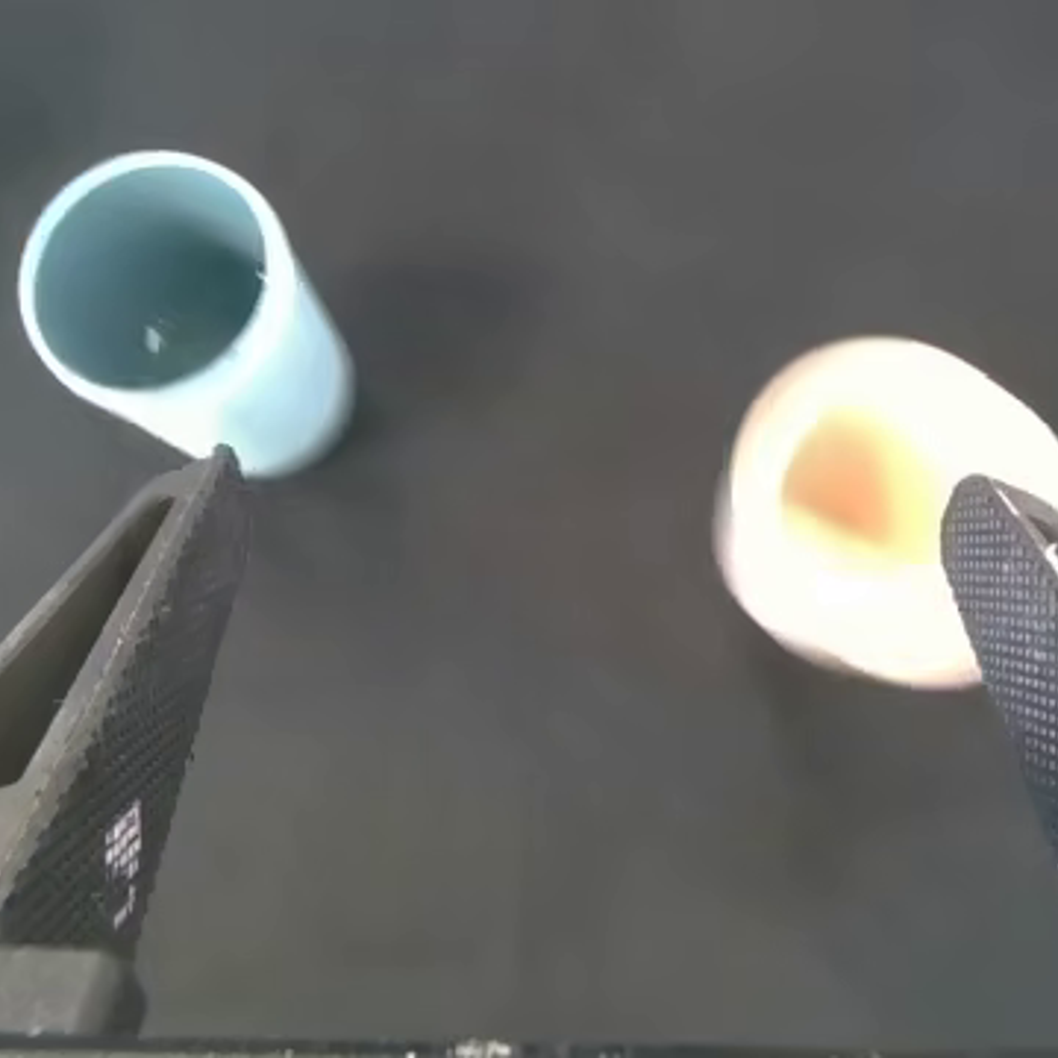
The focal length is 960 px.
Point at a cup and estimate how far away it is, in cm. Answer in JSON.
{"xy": [177, 324], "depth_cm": 32.8}
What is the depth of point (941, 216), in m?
0.354
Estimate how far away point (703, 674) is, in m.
0.332
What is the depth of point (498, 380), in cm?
35.0
